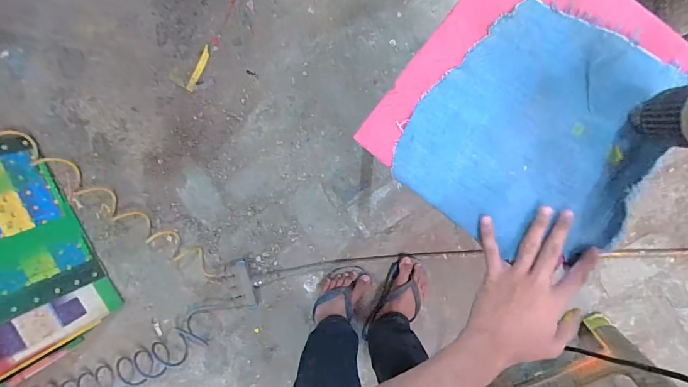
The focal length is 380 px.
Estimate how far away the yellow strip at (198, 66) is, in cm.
92.4
